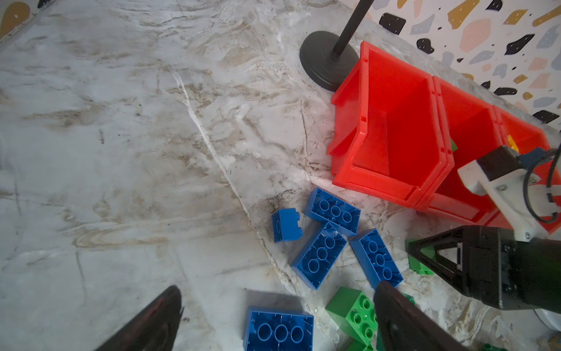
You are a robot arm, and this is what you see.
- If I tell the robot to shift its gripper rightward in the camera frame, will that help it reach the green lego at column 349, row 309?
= yes
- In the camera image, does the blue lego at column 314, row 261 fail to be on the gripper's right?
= no
